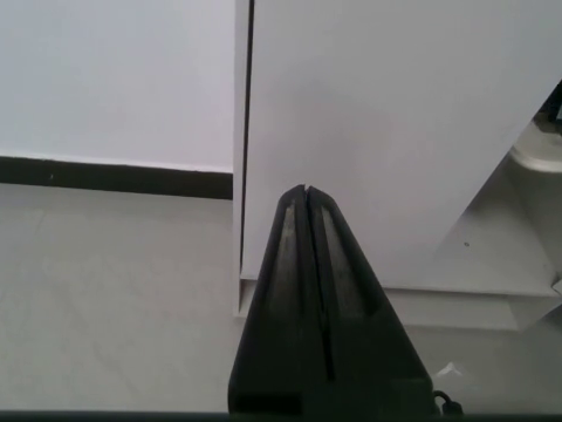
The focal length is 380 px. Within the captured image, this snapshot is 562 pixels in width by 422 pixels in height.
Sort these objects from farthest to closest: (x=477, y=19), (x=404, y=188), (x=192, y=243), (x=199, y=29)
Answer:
(x=192, y=243)
(x=199, y=29)
(x=404, y=188)
(x=477, y=19)

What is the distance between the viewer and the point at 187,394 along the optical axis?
0.44 m

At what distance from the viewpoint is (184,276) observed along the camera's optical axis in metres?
0.53

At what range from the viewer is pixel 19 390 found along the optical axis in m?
0.42

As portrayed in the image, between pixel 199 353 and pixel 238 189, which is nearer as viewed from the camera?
pixel 238 189

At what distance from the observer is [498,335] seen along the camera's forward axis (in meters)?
0.53

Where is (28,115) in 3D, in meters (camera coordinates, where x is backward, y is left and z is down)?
(-0.501, 0.339, -0.128)

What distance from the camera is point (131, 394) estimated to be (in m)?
0.43

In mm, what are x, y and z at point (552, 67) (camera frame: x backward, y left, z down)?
(-233, -165, -87)

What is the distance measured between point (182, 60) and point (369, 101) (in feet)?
0.94

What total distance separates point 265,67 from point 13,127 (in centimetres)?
45.8

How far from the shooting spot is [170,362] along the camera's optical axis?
1.502 feet

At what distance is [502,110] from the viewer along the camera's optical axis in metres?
0.26

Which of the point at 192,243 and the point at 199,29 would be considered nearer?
the point at 199,29

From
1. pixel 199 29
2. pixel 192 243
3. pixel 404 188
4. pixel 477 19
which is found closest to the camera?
pixel 477 19

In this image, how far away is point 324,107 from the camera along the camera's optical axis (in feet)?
0.83

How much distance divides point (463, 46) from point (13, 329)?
0.55m

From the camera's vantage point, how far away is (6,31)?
1.395ft

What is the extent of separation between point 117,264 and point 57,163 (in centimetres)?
17.7

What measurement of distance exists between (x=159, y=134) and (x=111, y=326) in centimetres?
26.1

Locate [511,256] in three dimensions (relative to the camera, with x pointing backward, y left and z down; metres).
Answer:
(-0.474, -0.285, 0.056)

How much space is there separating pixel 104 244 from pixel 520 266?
0.55m

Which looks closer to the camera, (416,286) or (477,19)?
(477,19)
